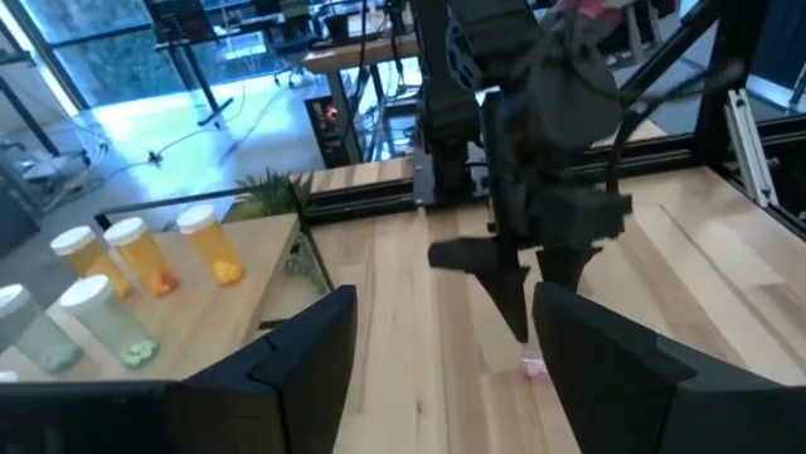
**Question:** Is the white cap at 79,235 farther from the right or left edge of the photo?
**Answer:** Right.

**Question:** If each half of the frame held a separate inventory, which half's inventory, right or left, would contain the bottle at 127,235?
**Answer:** Left.

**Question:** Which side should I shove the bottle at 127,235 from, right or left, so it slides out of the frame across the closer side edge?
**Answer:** Right.

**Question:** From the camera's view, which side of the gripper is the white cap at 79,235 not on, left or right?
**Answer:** Right.

